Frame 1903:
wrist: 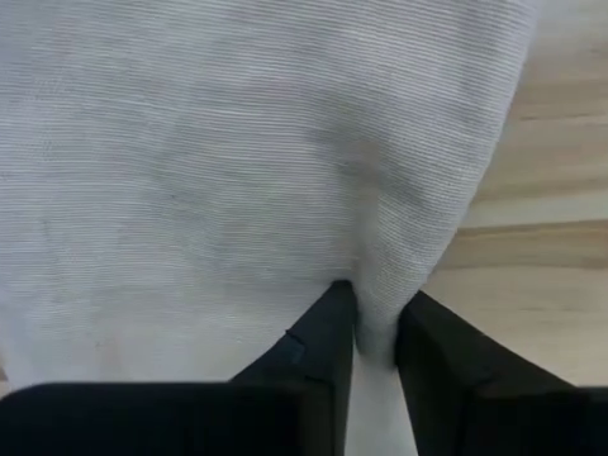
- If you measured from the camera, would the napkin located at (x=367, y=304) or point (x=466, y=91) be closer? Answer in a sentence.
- Of the napkin located at (x=367, y=304) and point (x=466, y=91), the camera is closer to point (x=466, y=91).
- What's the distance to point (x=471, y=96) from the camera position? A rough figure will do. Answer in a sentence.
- Seen from the camera, point (x=471, y=96) lies at a depth of 8 centimeters.
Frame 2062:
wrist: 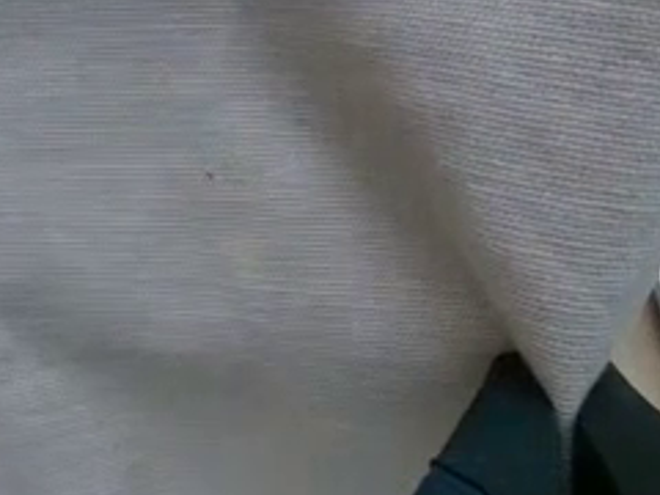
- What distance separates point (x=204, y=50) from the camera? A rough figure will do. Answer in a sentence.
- From where the picture was taken, point (x=204, y=50) is about 13 centimeters away.
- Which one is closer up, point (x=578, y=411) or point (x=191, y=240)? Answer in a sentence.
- Weighing point (x=578, y=411) against point (x=191, y=240) for camera distance, the nearer is point (x=578, y=411).
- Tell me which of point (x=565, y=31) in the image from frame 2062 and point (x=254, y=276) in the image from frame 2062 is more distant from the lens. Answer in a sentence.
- Comparing point (x=254, y=276) in the image from frame 2062 and point (x=565, y=31) in the image from frame 2062, the more distant object is point (x=254, y=276) in the image from frame 2062.
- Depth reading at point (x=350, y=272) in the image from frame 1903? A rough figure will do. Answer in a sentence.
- The camera sees point (x=350, y=272) in the image from frame 1903 at a depth of 10 centimeters.
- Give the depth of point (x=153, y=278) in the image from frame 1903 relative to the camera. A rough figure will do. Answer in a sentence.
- Point (x=153, y=278) in the image from frame 1903 appears at a camera distance of 11 centimeters.
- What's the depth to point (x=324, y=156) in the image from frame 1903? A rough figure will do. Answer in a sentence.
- The scene depth at point (x=324, y=156) in the image from frame 1903 is 9 centimeters.
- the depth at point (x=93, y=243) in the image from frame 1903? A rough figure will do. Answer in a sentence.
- The distance from the camera to point (x=93, y=243) in the image from frame 1903 is 11 centimeters.
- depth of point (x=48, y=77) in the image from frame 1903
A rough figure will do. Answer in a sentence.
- The scene depth at point (x=48, y=77) in the image from frame 1903 is 9 centimeters.
